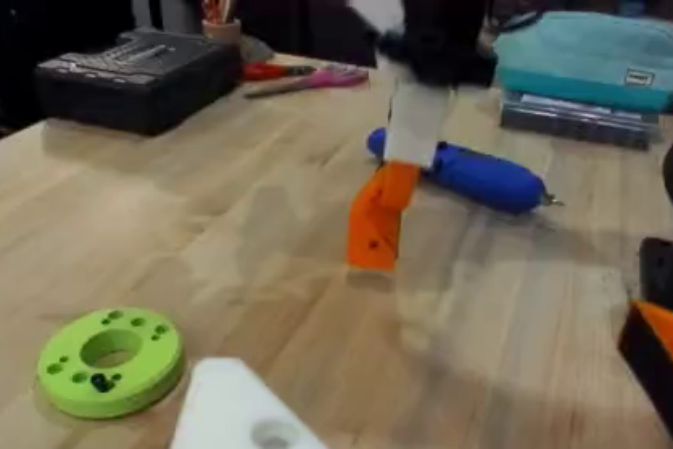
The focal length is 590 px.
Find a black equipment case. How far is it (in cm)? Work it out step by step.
Location: (139, 73)
Edges: (36, 82), (237, 82)
Span in the image = 237 - 36 = 201 px
Actual span: about 25.4 cm
Distance = focal length * actual span / span in the image = 590 * 25.4 / 201 = 74.6 cm
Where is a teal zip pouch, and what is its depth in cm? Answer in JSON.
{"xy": [590, 57], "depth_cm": 72.9}
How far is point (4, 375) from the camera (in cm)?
38.5
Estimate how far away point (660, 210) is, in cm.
61.3
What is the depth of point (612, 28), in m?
0.730
